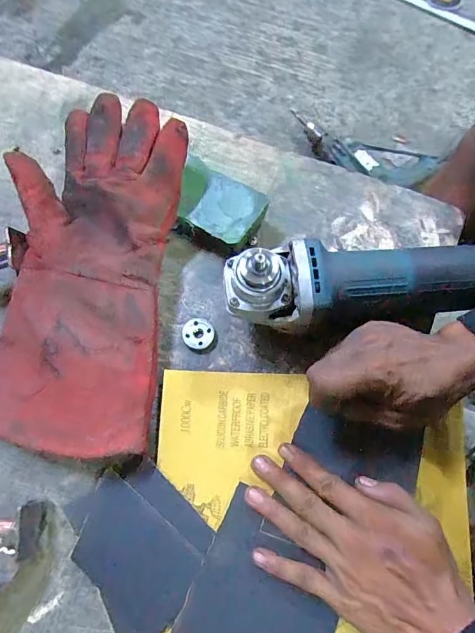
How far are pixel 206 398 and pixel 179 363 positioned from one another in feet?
0.139

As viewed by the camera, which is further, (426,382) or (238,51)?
(238,51)

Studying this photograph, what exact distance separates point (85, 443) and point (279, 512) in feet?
0.527

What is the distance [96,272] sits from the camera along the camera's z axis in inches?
13.85

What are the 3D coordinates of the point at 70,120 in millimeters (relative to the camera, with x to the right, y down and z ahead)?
(-164, -193, 420)

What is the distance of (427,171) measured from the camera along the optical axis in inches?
36.66

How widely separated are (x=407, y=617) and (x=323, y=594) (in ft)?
0.197

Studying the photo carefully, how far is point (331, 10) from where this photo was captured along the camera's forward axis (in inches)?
47.85

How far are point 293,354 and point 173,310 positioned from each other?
0.124 metres

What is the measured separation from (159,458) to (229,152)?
1.090 feet

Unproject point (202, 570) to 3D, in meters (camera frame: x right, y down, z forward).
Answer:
(-0.027, 0.201, 0.303)

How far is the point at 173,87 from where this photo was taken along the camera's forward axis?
1123mm

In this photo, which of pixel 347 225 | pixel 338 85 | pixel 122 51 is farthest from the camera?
pixel 122 51

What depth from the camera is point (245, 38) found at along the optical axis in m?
1.187

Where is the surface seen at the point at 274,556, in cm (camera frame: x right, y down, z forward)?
(2.9, 18.9, 29.8)

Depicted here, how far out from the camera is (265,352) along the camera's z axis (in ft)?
1.204

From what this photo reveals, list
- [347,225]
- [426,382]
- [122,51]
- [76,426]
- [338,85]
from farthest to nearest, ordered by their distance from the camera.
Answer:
[122,51] → [338,85] → [347,225] → [76,426] → [426,382]

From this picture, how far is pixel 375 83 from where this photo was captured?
1.084 metres

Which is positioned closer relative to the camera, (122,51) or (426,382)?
(426,382)

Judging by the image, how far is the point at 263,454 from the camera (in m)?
0.334

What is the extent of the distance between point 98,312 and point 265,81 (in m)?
1.012

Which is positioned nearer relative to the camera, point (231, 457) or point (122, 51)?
point (231, 457)

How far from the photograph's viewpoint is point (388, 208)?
415 mm
